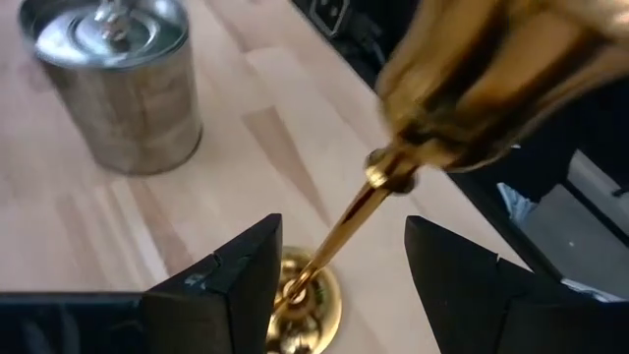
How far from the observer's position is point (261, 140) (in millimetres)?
260

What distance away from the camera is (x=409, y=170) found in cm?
6.2

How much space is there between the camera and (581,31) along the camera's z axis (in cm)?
3.5

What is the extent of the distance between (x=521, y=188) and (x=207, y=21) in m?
0.370

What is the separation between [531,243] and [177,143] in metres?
0.294

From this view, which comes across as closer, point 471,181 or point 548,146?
point 471,181

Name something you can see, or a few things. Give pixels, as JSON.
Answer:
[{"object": "brass candle stick holder", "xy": [334, 247]}]

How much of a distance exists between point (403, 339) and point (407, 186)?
17.2cm

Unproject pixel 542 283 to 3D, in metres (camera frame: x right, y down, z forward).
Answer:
(0.045, 0.020, 0.062)

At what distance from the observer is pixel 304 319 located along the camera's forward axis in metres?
0.190

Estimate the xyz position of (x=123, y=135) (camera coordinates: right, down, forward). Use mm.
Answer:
(-111, -26, 181)

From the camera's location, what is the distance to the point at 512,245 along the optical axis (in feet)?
0.867

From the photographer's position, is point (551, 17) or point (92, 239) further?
point (92, 239)

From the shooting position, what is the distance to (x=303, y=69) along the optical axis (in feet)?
1.056

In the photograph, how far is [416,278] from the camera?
0.319 ft

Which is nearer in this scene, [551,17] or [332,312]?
[551,17]

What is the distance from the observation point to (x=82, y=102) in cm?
16.4
